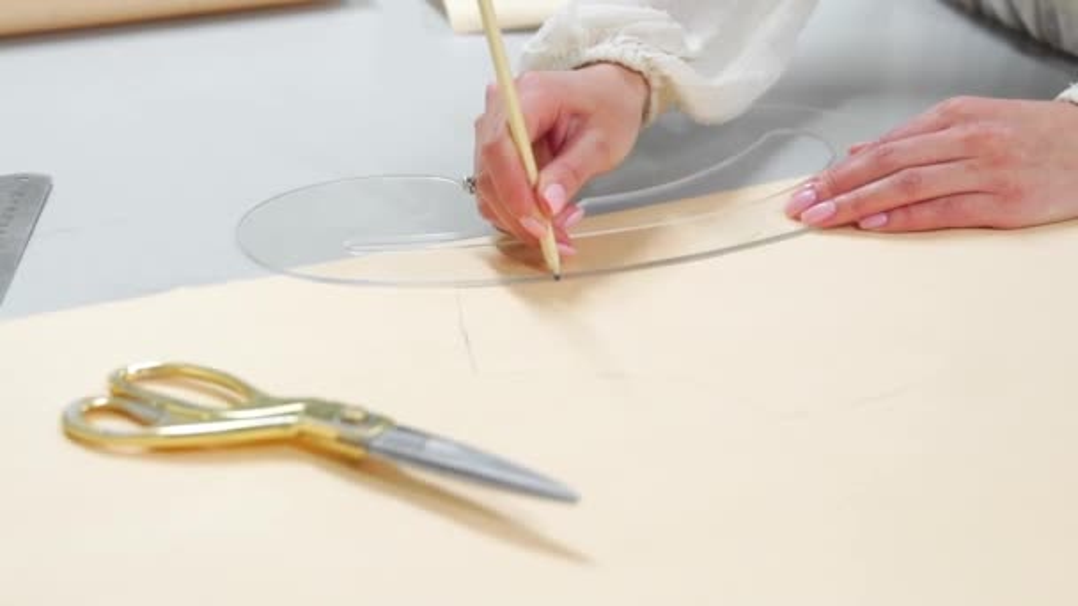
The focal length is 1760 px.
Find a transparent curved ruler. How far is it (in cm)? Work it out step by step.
Position in the image: (610, 229)
Edges: (249, 256), (834, 155)
Size in pixels = √((834 − 249)² + (256 − 155)²) = 594 px
Real size ≈ 28.7 cm
Depth = focal length × real size ÷ size in pixels = 1760 × 28.7 ÷ 594 = 85.0 cm
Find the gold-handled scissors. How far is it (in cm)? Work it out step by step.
Position in the image: (279, 424)
Edges: (73, 403), (577, 498)
Size in pixels = √((577 − 73)² + (498 − 403)²) = 513 px
Real size ≈ 19.5 cm
Depth = focal length × real size ÷ size in pixels = 1760 × 19.5 ÷ 513 = 66.9 cm
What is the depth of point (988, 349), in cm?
72.1
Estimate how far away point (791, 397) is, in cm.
69.7
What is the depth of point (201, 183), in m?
0.915
